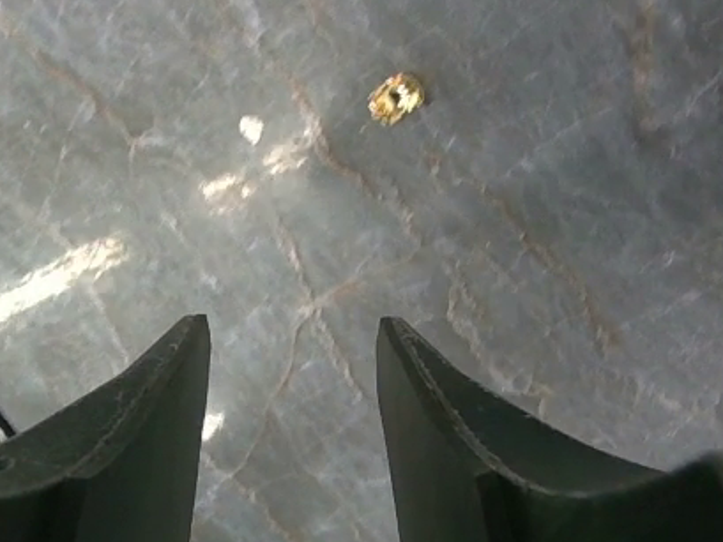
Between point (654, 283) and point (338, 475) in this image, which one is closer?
point (654, 283)

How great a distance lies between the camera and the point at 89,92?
186 millimetres

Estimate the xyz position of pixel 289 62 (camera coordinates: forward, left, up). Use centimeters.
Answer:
(17.3, 1.9, 5.3)

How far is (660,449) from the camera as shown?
0.684 ft

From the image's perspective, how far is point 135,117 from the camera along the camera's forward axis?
187 mm

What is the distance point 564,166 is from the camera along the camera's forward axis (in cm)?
17.4

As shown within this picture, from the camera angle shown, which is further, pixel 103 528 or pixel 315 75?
pixel 315 75

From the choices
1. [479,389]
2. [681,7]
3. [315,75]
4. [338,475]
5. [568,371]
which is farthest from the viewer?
[338,475]

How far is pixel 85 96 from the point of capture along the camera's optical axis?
187 millimetres

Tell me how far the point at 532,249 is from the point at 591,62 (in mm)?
50

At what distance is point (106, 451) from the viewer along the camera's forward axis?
7.9 centimetres

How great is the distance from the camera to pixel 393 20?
0.538 ft

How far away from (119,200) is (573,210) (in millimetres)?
128

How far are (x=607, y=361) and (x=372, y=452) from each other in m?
0.079

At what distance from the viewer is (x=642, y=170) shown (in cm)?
17.1

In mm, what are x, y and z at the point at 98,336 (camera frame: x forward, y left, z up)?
(227, 89, -22)

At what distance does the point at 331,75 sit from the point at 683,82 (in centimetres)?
8.1

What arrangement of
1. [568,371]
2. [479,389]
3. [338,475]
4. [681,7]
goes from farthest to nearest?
[338,475] > [568,371] > [681,7] > [479,389]

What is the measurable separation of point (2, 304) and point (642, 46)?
0.209 meters

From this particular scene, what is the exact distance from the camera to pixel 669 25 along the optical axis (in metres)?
0.155

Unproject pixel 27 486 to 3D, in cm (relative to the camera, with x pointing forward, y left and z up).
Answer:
(6.3, 3.1, -2.0)

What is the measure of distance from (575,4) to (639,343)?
92 millimetres
